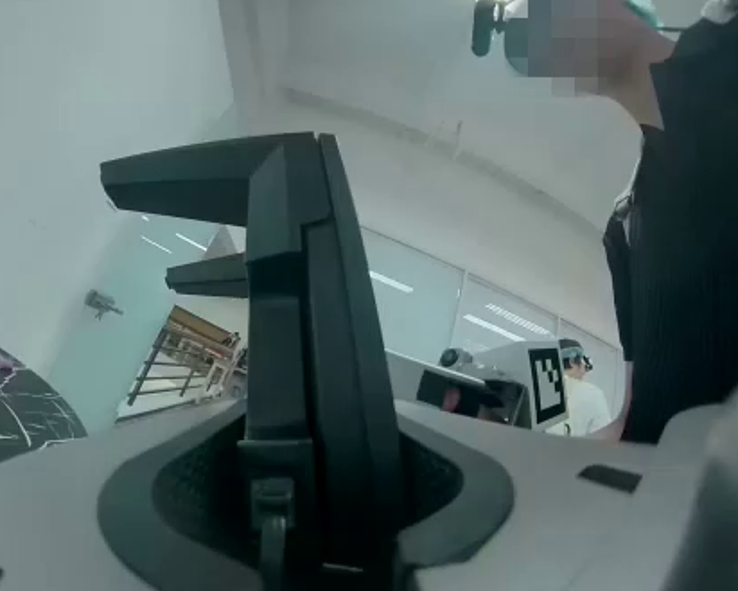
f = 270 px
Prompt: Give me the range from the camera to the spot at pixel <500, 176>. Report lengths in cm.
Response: Estimated at 245.2 centimetres.

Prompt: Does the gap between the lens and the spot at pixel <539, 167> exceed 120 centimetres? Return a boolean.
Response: True

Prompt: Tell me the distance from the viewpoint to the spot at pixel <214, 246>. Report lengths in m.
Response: Around 1.884 metres.

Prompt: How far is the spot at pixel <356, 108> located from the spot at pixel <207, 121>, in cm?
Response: Straight line: 156.7 centimetres.

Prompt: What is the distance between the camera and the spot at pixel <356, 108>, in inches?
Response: It's 89.6 inches away.

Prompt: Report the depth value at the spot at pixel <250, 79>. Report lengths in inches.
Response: About 64.7 inches.

